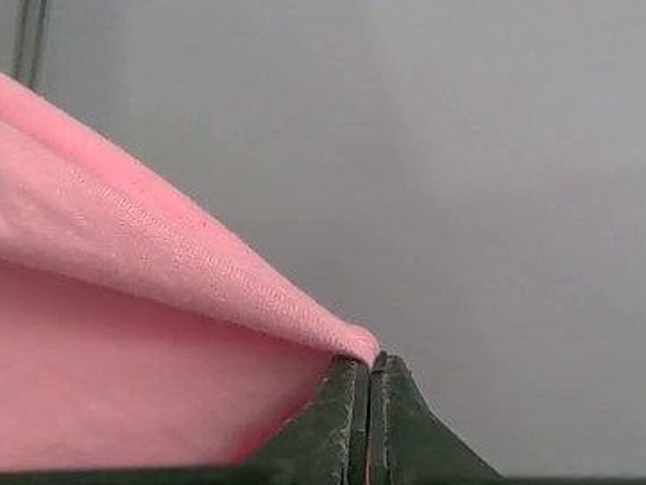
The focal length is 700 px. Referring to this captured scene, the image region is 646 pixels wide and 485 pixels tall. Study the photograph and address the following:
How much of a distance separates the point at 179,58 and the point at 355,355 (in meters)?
0.876

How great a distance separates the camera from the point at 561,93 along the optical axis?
2.288 feet

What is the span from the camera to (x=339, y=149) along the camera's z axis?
85.3 centimetres

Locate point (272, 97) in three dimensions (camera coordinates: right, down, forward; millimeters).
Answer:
(-60, -178, 887)

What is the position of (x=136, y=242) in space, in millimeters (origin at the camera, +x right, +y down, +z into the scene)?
(-40, 0, 157)

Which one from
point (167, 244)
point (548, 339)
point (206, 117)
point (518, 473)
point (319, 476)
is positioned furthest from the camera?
point (206, 117)

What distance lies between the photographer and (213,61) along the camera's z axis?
92.2 cm

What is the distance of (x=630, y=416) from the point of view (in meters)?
0.729

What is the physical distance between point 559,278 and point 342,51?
14.02 inches

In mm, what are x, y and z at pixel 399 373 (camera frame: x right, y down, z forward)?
(14, 24, 127)

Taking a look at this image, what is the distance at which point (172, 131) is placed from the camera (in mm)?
989

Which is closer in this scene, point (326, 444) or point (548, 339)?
point (326, 444)

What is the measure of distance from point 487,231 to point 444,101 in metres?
0.151

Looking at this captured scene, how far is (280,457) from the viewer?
88mm

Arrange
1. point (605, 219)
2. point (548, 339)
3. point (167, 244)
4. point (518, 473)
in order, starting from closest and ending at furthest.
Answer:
1. point (167, 244)
2. point (605, 219)
3. point (548, 339)
4. point (518, 473)

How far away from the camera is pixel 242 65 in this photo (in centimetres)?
90.1

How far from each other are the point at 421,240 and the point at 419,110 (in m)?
0.150

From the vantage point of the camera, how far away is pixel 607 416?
2.440 feet

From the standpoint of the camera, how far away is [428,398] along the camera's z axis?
0.869 m

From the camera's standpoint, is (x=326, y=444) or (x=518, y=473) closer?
(x=326, y=444)

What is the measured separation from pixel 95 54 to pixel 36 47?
4.42 inches

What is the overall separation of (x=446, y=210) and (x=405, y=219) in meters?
0.055
